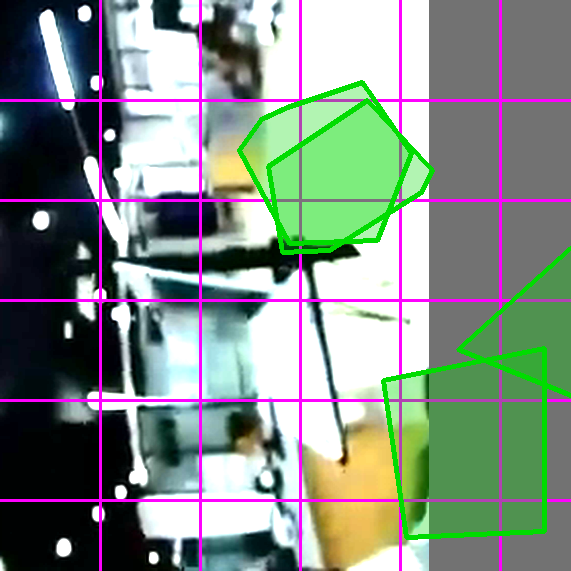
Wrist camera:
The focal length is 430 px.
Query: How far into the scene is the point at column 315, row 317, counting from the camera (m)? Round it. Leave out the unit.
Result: 0.6
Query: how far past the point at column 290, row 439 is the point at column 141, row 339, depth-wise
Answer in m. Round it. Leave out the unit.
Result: 4.8
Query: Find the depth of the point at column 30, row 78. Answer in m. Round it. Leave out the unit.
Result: 3.9
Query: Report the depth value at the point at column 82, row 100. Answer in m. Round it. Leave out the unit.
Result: 5.4
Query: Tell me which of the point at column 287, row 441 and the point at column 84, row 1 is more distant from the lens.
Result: point at column 84, row 1
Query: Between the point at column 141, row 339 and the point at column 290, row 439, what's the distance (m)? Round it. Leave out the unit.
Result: 5.0
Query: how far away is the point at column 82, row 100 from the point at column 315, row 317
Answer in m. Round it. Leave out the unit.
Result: 5.8
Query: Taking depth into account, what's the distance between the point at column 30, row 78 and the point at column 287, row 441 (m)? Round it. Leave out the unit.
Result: 4.1
